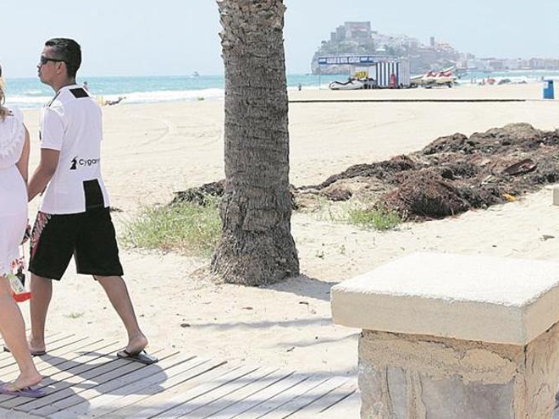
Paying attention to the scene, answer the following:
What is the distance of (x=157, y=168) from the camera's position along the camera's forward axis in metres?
16.8

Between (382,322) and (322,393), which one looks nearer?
(382,322)

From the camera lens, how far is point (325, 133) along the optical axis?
933 inches

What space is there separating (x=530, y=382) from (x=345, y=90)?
170 ft

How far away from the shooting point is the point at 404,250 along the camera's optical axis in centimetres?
869

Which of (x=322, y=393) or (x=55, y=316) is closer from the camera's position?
(x=322, y=393)

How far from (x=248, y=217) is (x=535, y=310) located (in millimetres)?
4922

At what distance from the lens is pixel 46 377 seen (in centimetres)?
524

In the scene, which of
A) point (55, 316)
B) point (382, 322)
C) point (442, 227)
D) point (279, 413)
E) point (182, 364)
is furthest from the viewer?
point (442, 227)

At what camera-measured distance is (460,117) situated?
2655cm

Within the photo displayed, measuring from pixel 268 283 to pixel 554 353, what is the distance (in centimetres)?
457

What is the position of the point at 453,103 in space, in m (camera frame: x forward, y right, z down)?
(32.60, 5.96, -3.63)

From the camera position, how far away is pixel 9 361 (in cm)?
555

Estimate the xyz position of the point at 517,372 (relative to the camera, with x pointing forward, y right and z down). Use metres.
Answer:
(2.66, 0.66, 0.45)

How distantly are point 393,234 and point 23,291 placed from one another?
4889mm

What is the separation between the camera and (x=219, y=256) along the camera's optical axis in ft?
24.9

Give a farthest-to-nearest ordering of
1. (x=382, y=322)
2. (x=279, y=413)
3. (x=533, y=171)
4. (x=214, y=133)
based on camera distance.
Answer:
(x=214, y=133) > (x=533, y=171) > (x=279, y=413) > (x=382, y=322)

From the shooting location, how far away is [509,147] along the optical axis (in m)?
15.0

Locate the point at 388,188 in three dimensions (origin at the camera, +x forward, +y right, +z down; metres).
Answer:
(11.91, 1.36, -0.27)

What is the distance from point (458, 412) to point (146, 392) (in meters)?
2.59

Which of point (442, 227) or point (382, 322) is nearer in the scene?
point (382, 322)

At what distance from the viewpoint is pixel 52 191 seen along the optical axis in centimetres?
522

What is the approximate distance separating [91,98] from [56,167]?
17.3 inches
